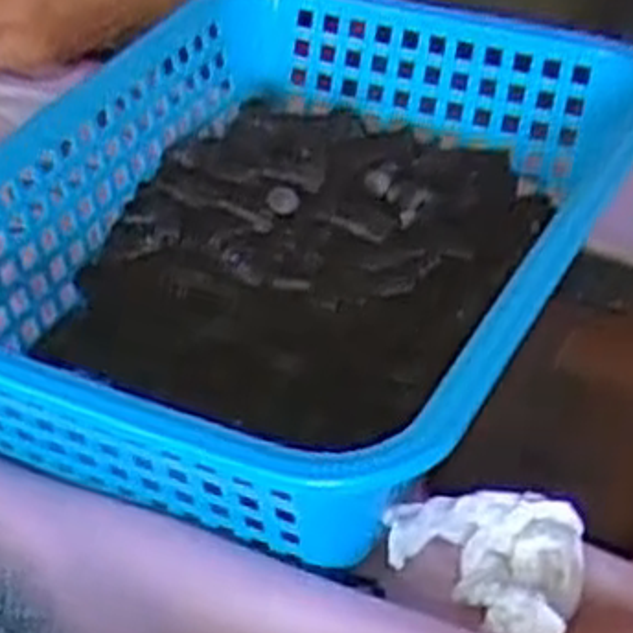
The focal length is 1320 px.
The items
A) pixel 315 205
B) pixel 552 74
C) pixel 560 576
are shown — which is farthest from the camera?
pixel 552 74

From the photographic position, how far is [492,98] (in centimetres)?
61.8

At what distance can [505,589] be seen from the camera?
41.6 cm

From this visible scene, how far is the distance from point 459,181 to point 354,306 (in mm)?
102

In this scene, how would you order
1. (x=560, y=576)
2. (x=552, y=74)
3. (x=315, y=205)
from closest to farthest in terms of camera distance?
1. (x=560, y=576)
2. (x=315, y=205)
3. (x=552, y=74)

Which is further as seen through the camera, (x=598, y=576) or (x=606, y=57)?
(x=606, y=57)

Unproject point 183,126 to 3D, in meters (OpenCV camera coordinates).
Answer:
(-0.061, -0.087, 0.608)

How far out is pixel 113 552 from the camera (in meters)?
0.439

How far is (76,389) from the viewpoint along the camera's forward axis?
40.2 cm

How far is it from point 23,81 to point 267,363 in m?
0.291

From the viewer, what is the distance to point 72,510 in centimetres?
45.6

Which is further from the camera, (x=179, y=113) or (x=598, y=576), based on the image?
(x=179, y=113)

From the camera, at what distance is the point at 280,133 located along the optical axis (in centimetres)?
58.4

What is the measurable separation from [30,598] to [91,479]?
0.162 feet

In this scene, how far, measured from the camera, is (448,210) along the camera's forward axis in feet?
1.829

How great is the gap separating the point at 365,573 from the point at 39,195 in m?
0.199

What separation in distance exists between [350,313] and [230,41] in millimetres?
181

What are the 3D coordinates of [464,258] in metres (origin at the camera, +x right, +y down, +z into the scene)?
(0.060, -0.023, 0.547)

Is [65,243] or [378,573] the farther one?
[65,243]

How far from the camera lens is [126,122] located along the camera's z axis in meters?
0.561

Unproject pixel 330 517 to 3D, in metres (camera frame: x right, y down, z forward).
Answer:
(0.005, 0.064, 0.419)

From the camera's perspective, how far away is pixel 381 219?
0.536 metres

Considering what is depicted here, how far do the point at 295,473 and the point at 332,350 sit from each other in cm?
13.5
